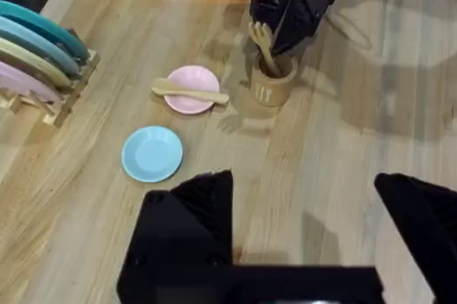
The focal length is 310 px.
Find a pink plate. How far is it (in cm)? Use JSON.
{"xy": [195, 77], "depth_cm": 45.6}
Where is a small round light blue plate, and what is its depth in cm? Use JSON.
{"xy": [152, 148], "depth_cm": 41.9}
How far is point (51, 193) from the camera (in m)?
0.40
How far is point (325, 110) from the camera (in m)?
0.45
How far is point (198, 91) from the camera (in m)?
0.44
